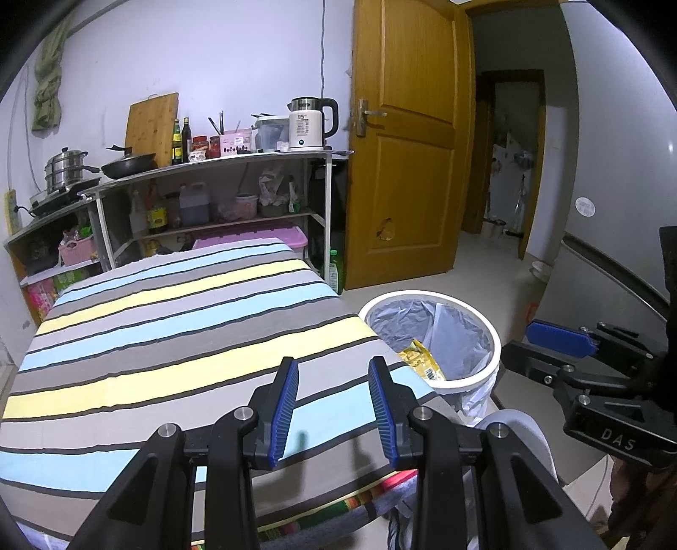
**How far does the white round trash bin @ (487, 334) lie from the point of view of this shot?**
15.4 inches

**farther from camera: the spot at pixel (208, 130) or the striped tablecloth @ (169, 339)?**
The spot at pixel (208, 130)

**Estimate how far from the lens the yellow snack wrapper @ (421, 360) is.**
17.7 inches

**How far is the yellow snack wrapper @ (421, 360) to the striped tablecloth @ (169, 339)?**
16.2 inches

**If you measured from the camera, would the spot at pixel (479, 234) or the spot at pixel (267, 142) be closer?**
The spot at pixel (267, 142)

**Need depth of the spot at pixel (294, 512) from the camera.**
5.1 inches

**Is the spot at pixel (522, 281) more than 100 inches from where the picture was taken? (yes/no)**
No

**What's the distance from my viewpoint to the spot at pixel (367, 258)?**
53.5 inches

